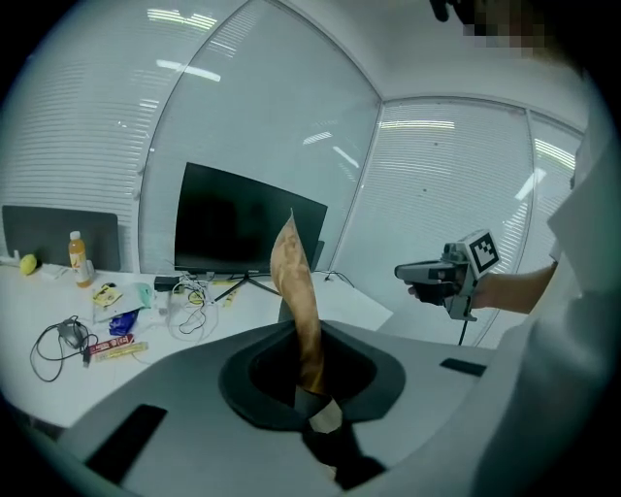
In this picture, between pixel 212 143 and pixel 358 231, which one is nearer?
pixel 212 143

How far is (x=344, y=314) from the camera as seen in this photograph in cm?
67.5

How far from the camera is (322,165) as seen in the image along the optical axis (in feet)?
2.715

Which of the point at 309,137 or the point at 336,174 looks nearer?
the point at 309,137

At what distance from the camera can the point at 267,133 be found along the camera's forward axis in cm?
56.7

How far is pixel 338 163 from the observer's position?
0.896 meters

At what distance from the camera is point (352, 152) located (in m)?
0.940

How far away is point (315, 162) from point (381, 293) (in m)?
0.964

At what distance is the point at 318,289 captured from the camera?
2.775ft

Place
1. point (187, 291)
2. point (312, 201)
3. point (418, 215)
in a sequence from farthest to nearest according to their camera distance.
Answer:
point (418, 215) > point (312, 201) > point (187, 291)

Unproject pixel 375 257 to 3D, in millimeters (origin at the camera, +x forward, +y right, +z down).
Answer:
(1001, 478, 67)

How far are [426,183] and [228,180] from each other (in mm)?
1093

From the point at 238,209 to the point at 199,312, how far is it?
1.259 ft

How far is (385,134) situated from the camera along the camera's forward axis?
94.1cm

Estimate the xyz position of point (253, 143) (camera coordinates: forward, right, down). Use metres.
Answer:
(0.552, -0.252, -0.475)

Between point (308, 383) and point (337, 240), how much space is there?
3.705 ft

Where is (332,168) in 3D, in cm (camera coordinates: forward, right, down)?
(88.2, 14.8, -52.4)

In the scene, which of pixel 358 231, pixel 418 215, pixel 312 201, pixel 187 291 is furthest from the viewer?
pixel 358 231

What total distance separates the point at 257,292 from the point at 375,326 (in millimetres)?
581

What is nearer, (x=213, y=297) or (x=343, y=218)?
(x=213, y=297)

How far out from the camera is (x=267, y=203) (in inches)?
21.20

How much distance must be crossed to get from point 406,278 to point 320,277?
817mm

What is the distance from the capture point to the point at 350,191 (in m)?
1.075
